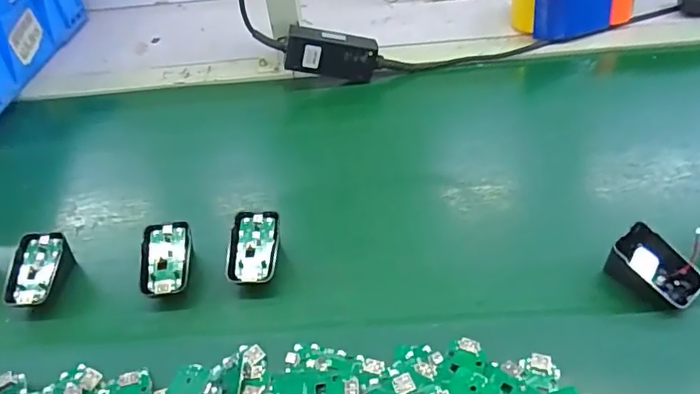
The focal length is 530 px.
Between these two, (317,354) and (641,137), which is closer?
(317,354)

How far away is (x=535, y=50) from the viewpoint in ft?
2.371

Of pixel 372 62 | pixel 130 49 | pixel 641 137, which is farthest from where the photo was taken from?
pixel 130 49

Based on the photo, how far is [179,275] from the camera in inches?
18.60

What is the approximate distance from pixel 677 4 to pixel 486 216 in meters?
0.423

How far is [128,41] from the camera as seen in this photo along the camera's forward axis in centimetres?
87.0

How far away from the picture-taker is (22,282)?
0.478 m

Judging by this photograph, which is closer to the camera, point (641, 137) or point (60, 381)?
point (60, 381)

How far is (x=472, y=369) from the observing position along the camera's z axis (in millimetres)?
383

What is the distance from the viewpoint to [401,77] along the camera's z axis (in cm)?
72.1

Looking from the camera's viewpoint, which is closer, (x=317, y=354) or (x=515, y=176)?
(x=317, y=354)

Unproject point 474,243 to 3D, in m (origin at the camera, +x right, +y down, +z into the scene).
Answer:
(0.163, 0.061, 0.699)

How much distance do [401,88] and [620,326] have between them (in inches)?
16.15

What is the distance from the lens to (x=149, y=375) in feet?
1.347

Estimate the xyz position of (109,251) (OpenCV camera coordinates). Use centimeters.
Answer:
(-24.0, 5.4, 53.3)

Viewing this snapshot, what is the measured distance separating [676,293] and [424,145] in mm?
373

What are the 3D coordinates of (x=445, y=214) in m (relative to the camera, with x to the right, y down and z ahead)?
(0.129, 0.023, 0.721)

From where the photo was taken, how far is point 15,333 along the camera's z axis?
1.533 ft

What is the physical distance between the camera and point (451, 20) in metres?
0.806

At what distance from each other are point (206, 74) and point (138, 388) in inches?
18.83

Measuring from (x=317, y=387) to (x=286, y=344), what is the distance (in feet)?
0.207

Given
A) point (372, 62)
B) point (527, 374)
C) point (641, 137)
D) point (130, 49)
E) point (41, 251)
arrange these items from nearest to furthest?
point (527, 374), point (41, 251), point (641, 137), point (372, 62), point (130, 49)

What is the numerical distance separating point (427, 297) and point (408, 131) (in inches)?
8.93
